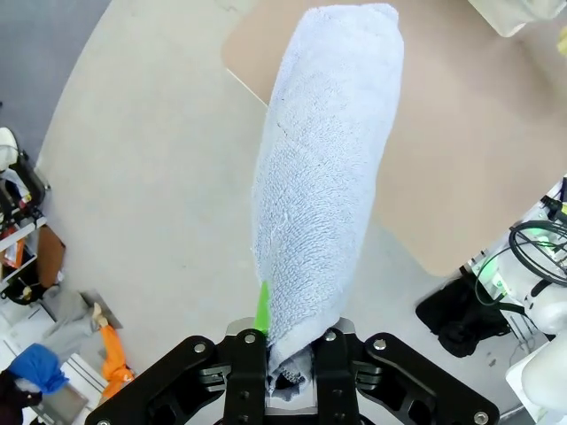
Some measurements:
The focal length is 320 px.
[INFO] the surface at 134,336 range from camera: 223.3 centimetres
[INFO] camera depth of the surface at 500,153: 45.5 centimetres
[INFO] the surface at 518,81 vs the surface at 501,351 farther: The surface at 501,351
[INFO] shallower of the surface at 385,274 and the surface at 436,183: The surface at 436,183
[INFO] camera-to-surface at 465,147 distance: 46.7 centimetres
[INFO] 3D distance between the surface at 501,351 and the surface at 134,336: 270.2 centimetres
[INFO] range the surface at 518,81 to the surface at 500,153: 13.3 centimetres
